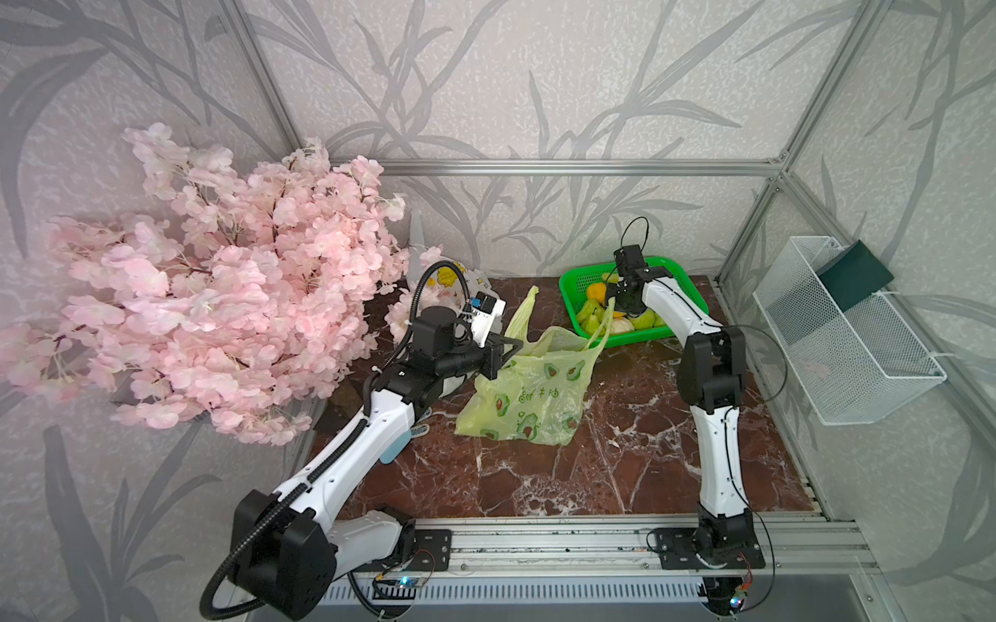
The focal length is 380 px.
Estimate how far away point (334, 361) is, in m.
0.637
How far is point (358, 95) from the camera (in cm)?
84.6
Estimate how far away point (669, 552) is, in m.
0.742
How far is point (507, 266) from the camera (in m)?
1.242
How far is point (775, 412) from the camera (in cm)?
99.0
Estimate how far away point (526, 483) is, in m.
0.834
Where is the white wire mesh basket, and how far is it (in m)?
(862, 370), 0.624 m
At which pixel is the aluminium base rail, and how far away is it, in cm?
(581, 563), 73.9 cm
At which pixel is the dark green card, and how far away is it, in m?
(850, 277), 0.744 m
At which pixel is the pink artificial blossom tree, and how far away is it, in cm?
(238, 298), 42.3 cm
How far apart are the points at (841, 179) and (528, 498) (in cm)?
95.8
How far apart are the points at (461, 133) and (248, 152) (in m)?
0.451
